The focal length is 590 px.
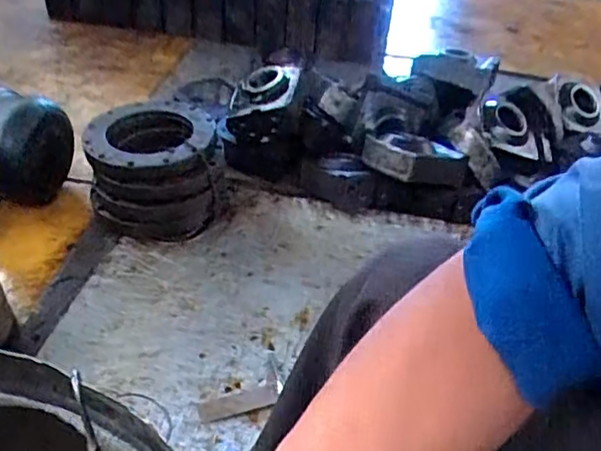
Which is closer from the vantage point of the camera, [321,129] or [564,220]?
[564,220]

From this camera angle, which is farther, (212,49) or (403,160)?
(212,49)

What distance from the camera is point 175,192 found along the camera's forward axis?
1160 millimetres

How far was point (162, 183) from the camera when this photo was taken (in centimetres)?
113.5

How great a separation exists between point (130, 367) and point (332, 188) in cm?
59.6

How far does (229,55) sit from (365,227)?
869mm

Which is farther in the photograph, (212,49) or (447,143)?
(212,49)

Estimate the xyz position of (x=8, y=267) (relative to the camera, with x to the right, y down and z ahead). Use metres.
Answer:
(-0.563, 0.082, 1.144)

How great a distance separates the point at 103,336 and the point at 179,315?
13.3cm

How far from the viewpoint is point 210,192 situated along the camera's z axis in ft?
3.98

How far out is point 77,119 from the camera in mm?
1655

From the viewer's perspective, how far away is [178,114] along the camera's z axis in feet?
4.05

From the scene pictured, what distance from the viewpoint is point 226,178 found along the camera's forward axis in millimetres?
1347

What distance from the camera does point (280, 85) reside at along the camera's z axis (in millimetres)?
1386

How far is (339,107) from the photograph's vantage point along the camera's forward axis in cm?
153.3

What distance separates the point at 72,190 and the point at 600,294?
1.25 metres

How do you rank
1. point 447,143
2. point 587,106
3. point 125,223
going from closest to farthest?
1. point 125,223
2. point 447,143
3. point 587,106

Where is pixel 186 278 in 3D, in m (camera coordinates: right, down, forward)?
(-0.217, 0.100, 1.125)

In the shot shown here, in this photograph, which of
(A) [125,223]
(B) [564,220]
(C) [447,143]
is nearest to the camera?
(B) [564,220]

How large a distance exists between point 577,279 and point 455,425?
3.62 inches

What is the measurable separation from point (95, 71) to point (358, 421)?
1.65 meters

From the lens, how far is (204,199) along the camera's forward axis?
120.0 centimetres

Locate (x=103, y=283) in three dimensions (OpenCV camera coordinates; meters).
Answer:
(-0.357, 0.106, 1.073)
